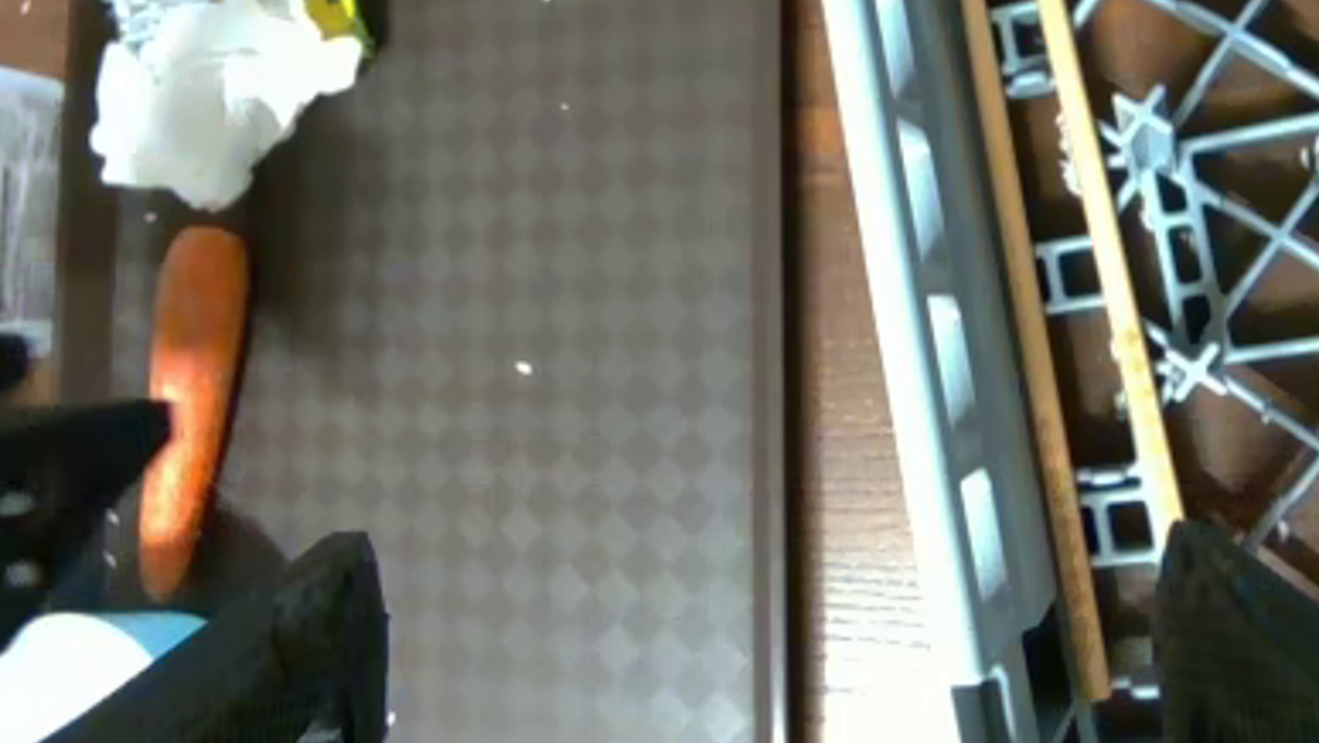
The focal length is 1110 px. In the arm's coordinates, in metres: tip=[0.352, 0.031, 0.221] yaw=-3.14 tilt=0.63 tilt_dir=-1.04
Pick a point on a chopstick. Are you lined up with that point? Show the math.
Chopstick: pixel (1051, 444)
Spot straight below the gripper: (1056, 433)
Offset right in the picture ≈ -0.002 m
Offset up in the picture ≈ -0.003 m
Picture right, in the arm's axes = (cos(yaw), sin(yaw)) = (cos(-3.14), sin(-3.14)) = (-1.000, -0.002)
Picture up, in the arm's axes = (-sin(yaw), cos(yaw)) = (0.002, -1.000)
Move = offset right * picture right + offset up * picture up = -0.002 * (-1.000, -0.002) + (-0.003) * (0.002, -1.000) = (0.002, 0.003) m
New position = tip + move = (0.352, 0.031) + (0.002, 0.003) = (0.354, 0.034) m
Length of the move = sqrt(0.002^2 + 0.003^2) = 0.004 m
Lined up (within 0.02 m)? 0.004 < 0.02, so yes
